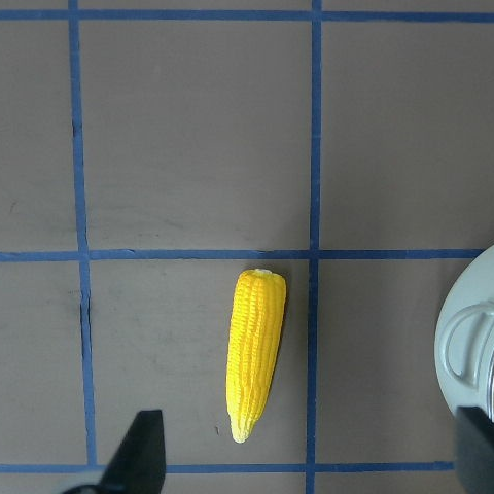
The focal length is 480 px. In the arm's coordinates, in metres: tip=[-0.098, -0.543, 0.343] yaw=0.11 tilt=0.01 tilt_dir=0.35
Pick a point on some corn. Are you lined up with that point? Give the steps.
Corn: at (259, 295)
Where the gripper would land: (278, 268)
Gap right in the image ≈ -0.019 m
Gap up in the image ≈ -0.019 m
Image right, in the arm's axes = (cos(yaw), sin(yaw)) = (cos(0.11), sin(0.11)) = (0.994, 0.110)
Image up, in the arm's axes = (-sin(yaw), cos(yaw)) = (-0.110, 0.994)
Move = gap right · image right + gap up · image up = -0.019 · (0.994, 0.110) + (-0.019) · (-0.110, 0.994) = (-0.017, -0.021) m
New position = tip + move = (-0.098, -0.543) + (-0.017, -0.021) = (-0.115, -0.564) m
Length of the move = √((-0.017)² + (-0.021)²) = 0.027 m
Lined up (within 0.02 m)? 0.027 ≥ 0.02, so no
